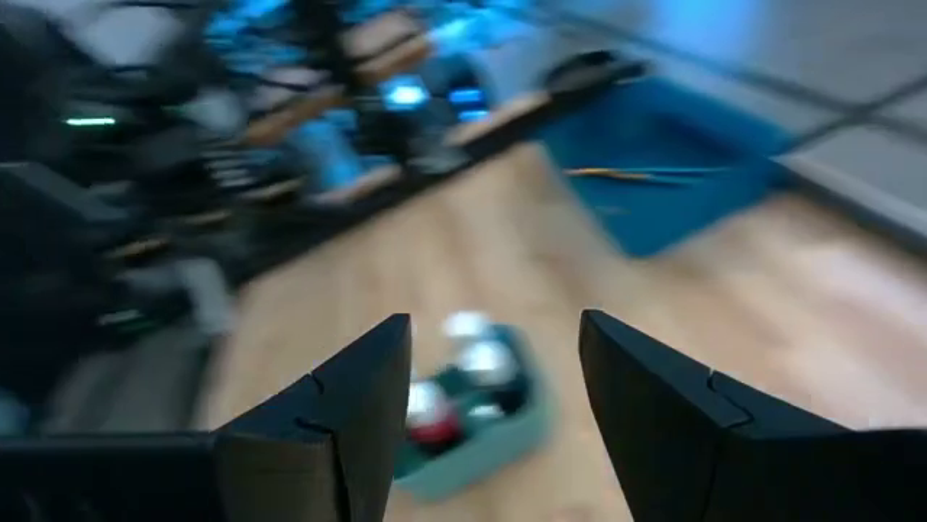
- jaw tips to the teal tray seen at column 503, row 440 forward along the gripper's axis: 19.4 centimeters
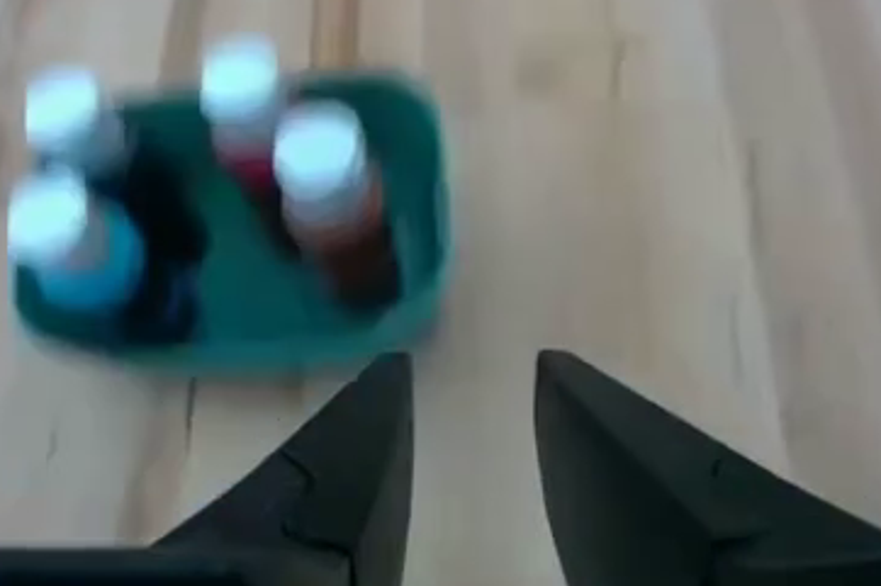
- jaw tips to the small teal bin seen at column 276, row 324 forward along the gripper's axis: 19.3 centimeters
